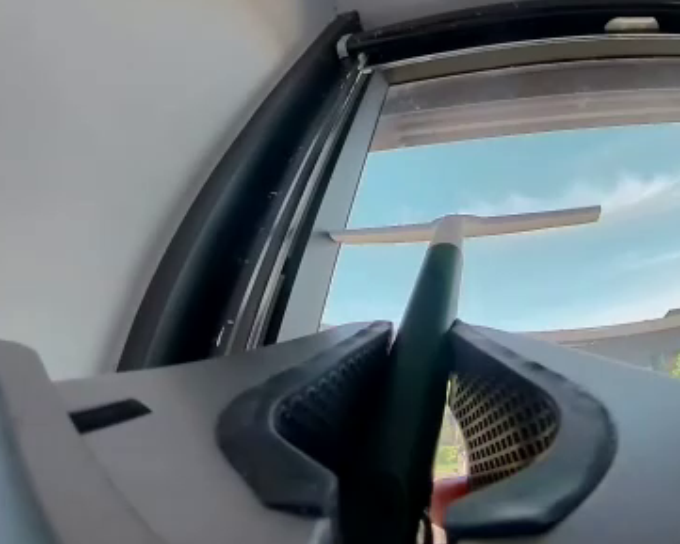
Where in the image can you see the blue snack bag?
I don't see a blue snack bag.
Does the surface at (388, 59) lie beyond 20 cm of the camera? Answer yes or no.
yes
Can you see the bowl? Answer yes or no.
no
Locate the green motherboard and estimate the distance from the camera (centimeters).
I can't see the green motherboard here.
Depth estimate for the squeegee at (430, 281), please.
about 11 cm
